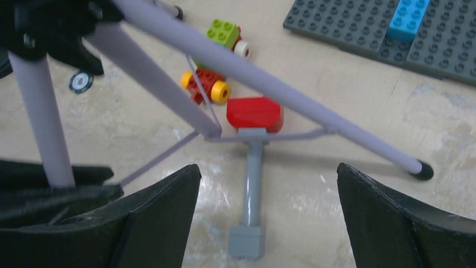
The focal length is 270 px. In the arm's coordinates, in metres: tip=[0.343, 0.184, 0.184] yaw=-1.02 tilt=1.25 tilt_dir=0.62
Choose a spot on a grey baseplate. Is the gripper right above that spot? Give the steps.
Grey baseplate: at (448, 41)
Spot straight below the gripper: (294, 223)
Offset right in the image ≈ 0.189 m
Offset up in the image ≈ 0.191 m
Image right, in the arm's axes = (cos(yaw), sin(yaw)) = (cos(-1.02), sin(-1.02)) = (0.523, -0.852)
Image up, in the arm's axes = (-sin(yaw), cos(yaw)) = (0.852, 0.523)
Move = offset right × image right + offset up × image up = 0.189 × (0.523, -0.852) + 0.191 × (0.852, 0.523) = (0.262, -0.061) m
Target = tip + move = (0.343, 0.184) + (0.262, -0.061) = (0.605, 0.123) m
Length of the move = √(0.262² + (-0.061)²) = 0.269 m
Lined up (within 0.02 m)? 0.269 ≥ 0.02, so no
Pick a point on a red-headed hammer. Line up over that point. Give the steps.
Red-headed hammer: at (252, 118)
Spot straight below the gripper: (294, 223)
Offset right in the image ≈ -0.040 m
Offset up in the image ≈ 0.110 m
Image right, in the arm's axes = (cos(yaw), sin(yaw)) = (cos(-1.02), sin(-1.02)) = (0.523, -0.852)
Image up, in the arm's axes = (-sin(yaw), cos(yaw)) = (0.852, 0.523)
Move = offset right × image right + offset up × image up = -0.040 × (0.523, -0.852) + 0.110 × (0.852, 0.523) = (0.073, 0.092) m
Target = tip + move = (0.343, 0.184) + (0.073, 0.092) = (0.416, 0.276) m
Length of the move = √(0.073² + 0.092²) = 0.117 m
Lined up to begin with (within 0.02 m)? 0.117 ≥ 0.02, so no
